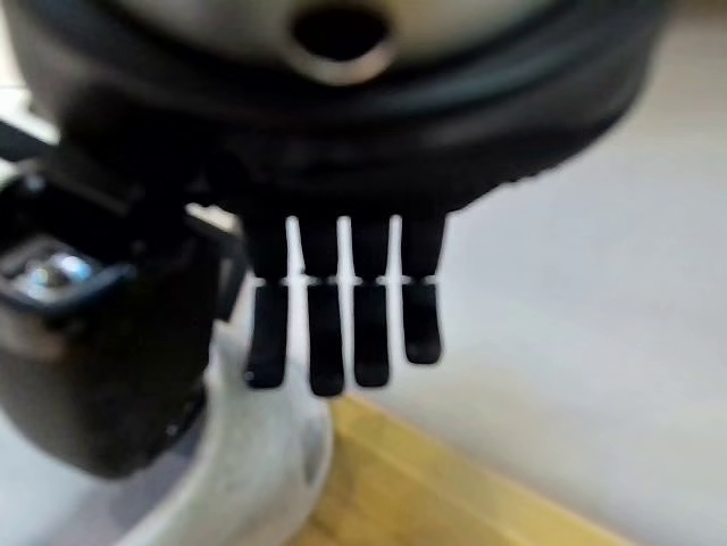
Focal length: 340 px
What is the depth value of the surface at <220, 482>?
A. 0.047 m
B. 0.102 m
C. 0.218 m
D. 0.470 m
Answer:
B.
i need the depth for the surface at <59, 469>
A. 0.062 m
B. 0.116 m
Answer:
B.
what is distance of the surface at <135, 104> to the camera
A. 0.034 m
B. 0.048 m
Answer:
B.
